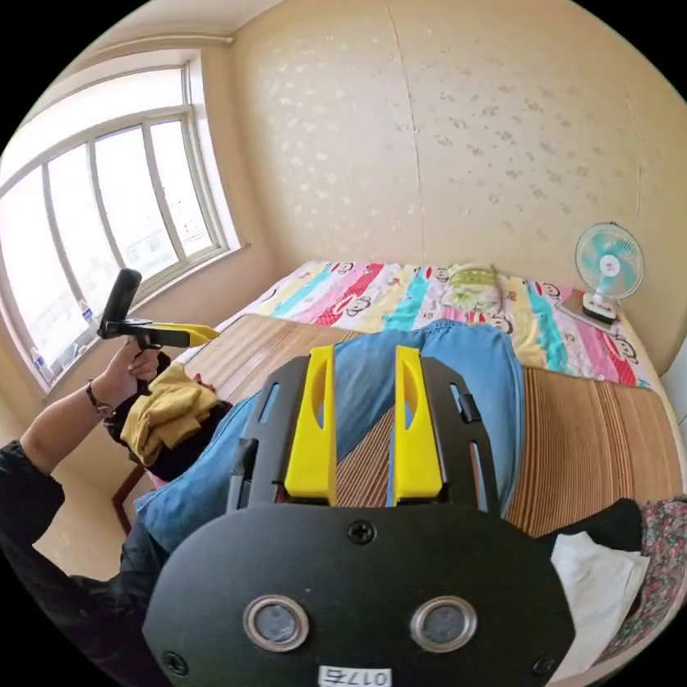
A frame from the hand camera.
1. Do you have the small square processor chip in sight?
no
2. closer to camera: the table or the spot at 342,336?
not in this picture
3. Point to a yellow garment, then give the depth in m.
164,412, 0.48 m
